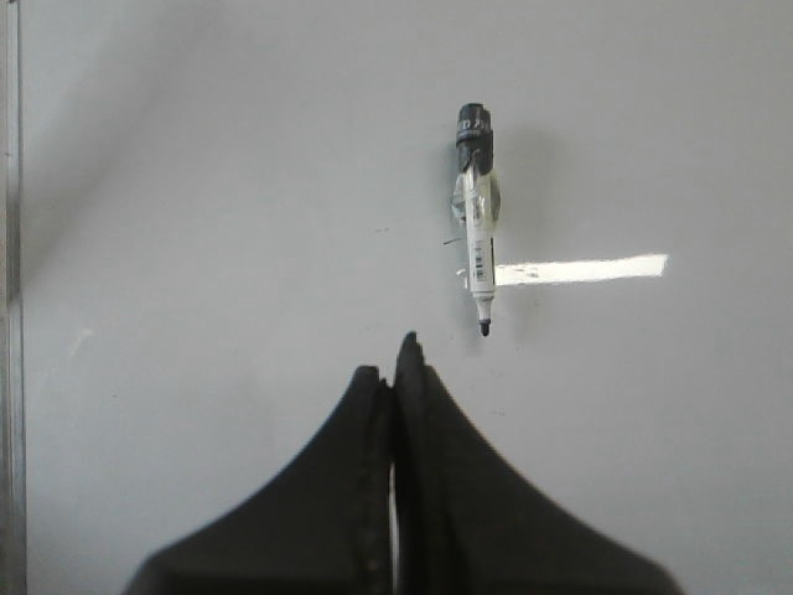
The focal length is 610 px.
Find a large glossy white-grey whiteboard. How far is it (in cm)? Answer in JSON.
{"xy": [238, 226], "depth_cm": 38.4}
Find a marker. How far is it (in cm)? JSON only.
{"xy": [477, 198], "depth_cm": 35.3}
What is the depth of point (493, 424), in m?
0.36
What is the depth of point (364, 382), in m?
0.12
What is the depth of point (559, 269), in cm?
37.2
